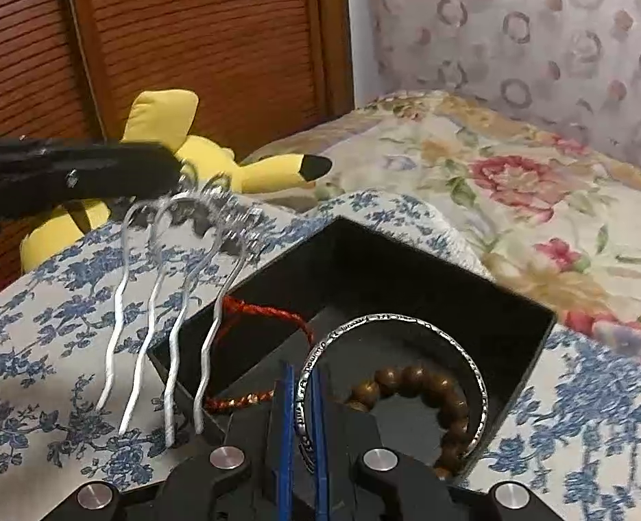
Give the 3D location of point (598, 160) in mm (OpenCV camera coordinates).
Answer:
(809, -292, 1008)

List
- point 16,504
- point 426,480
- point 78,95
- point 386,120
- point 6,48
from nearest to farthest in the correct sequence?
point 426,480, point 16,504, point 6,48, point 78,95, point 386,120

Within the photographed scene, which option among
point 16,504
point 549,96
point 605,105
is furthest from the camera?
point 549,96

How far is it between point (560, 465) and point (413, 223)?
59.1 centimetres

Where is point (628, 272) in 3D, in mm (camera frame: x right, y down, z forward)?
(599, 19, 662)

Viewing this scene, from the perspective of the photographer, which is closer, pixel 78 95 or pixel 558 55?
pixel 78 95

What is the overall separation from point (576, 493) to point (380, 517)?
146mm

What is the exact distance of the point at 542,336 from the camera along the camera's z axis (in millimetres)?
163

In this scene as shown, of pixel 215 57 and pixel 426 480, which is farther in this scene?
pixel 215 57

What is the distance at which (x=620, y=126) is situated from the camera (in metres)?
1.475

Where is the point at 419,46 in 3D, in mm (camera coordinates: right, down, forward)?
(512, -1091, 1925)

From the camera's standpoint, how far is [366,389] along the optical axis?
0.198 meters

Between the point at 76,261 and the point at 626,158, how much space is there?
6.801ft

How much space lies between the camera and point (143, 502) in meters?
0.067

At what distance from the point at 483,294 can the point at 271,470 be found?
0.459 feet

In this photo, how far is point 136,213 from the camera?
0.501ft

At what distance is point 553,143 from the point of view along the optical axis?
1.099m

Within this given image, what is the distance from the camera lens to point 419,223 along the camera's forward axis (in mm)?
747

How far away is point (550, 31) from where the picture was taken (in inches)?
57.56

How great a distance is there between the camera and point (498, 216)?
82.1cm

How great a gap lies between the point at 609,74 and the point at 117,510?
2.046m

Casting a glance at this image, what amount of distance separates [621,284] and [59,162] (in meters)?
0.827

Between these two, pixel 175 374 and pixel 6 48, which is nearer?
pixel 175 374
